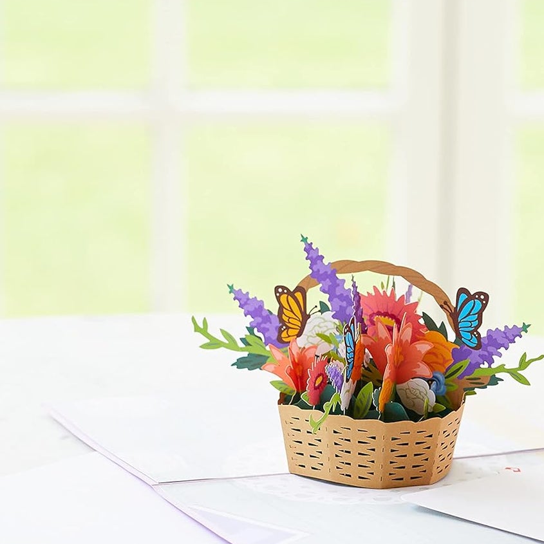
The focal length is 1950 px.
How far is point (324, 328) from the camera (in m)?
0.830
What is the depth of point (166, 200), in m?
1.831
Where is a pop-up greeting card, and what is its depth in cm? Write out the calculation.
Position in the image: (371, 369)
Endpoints: (196, 328), (528, 384)
Apparent size = √((528 − 196)² + (384 − 328)²) = 337 px
Real size ≈ 14.4 cm
Depth = focal length × real size / apparent size = 1950 × 14.4 / 337 = 83.3 cm
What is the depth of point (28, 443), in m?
0.870
